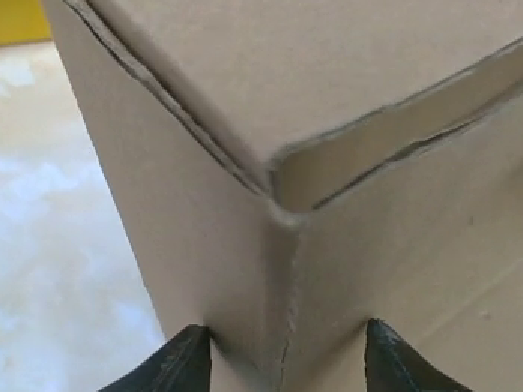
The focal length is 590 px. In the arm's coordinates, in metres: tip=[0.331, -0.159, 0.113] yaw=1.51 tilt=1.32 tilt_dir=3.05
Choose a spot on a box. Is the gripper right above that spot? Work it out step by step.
Box: at (239, 39)
Where the gripper would land: (286, 337)
Error right in the image ≈ -0.016 m
Error up in the image ≈ 0.013 m
Image right, in the arm's axes = (cos(yaw), sin(yaw)) = (cos(1.51), sin(1.51)) = (0.061, 0.998)
Image up, in the arm's axes = (-sin(yaw), cos(yaw)) = (-0.998, 0.061)
Move = error right × image right + error up × image up = -0.016 × (0.061, 0.998) + 0.013 × (-0.998, 0.061) = (-0.014, -0.015) m
Goal = tip + move = (0.331, -0.159) + (-0.014, -0.015) = (0.317, -0.174) m
Length of the move = √((-0.014)² + (-0.015)²) = 0.021 m
Lined up (within 0.02 m)? 0.021 ≥ 0.02, so no
